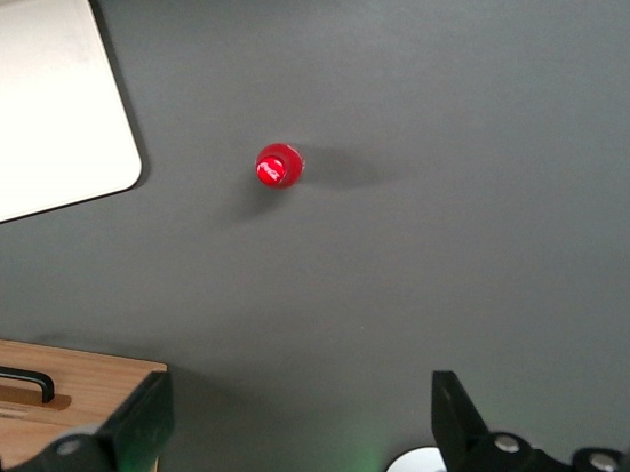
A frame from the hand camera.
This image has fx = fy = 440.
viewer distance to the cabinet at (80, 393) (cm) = 57.4
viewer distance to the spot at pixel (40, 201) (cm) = 62.0
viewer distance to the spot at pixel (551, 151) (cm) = 60.9
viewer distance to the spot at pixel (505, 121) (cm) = 60.0
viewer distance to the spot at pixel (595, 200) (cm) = 62.4
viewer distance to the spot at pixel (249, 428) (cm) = 69.8
